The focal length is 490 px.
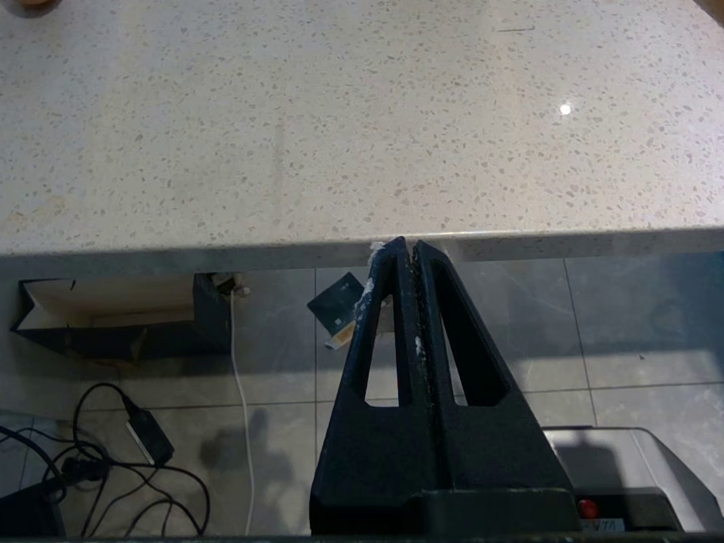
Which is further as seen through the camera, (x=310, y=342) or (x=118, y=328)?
(x=310, y=342)

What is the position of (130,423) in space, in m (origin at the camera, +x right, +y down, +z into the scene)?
(-0.518, 0.340, 1.078)

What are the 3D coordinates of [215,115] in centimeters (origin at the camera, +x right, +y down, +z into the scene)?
(-9.0, -9.6, 30.2)

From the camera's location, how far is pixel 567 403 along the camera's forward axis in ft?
3.504

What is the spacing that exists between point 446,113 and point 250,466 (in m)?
0.964

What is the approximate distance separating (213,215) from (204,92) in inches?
3.47

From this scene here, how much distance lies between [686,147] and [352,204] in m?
0.210

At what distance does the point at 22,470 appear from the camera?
0.965m

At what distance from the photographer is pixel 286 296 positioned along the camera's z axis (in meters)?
1.204

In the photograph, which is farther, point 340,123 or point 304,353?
point 304,353

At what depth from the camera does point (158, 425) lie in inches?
43.16

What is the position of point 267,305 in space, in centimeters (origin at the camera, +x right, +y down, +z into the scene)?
(-23.2, 8.6, 119.8)

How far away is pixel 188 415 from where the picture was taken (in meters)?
1.111

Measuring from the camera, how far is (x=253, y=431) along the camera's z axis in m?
1.085

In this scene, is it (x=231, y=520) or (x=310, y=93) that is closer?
(x=310, y=93)

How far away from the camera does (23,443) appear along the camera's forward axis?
956 millimetres

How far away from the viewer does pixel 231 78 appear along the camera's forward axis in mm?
313

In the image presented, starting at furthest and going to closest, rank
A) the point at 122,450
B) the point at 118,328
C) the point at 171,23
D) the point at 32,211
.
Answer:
1. the point at 122,450
2. the point at 118,328
3. the point at 171,23
4. the point at 32,211

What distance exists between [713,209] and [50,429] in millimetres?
1250

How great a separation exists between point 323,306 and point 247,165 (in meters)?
0.862

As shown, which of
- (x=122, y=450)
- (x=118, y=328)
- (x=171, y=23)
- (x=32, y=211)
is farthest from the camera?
(x=122, y=450)

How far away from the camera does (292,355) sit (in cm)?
114.5

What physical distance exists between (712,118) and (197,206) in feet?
1.057
